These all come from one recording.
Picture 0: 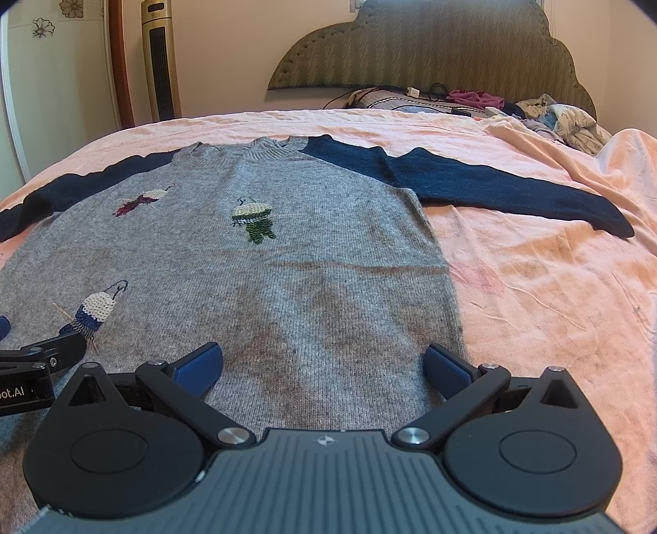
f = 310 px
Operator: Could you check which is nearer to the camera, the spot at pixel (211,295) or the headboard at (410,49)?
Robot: I'd say the spot at pixel (211,295).
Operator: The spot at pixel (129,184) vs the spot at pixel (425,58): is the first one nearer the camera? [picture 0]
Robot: Yes.
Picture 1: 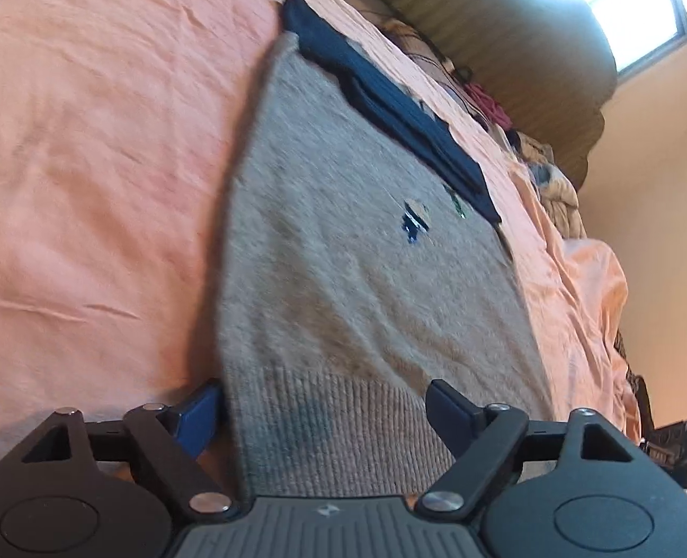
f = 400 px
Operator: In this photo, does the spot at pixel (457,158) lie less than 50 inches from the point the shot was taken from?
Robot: Yes.
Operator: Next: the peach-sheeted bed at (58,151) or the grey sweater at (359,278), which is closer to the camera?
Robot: It looks like the peach-sheeted bed is nearer.
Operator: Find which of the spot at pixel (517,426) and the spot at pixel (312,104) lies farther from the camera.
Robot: I'd go with the spot at pixel (312,104).
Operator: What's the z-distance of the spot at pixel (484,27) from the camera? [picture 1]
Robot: Approximately 53.7 inches.
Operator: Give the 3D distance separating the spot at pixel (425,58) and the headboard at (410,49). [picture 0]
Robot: About 3.2 inches apart.
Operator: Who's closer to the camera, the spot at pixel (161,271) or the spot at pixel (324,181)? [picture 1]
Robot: That would be the spot at pixel (161,271).
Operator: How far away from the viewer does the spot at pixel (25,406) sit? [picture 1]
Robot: That's 3.5 inches.
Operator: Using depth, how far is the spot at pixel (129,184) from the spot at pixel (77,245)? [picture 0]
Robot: I'd say 5.0 inches.
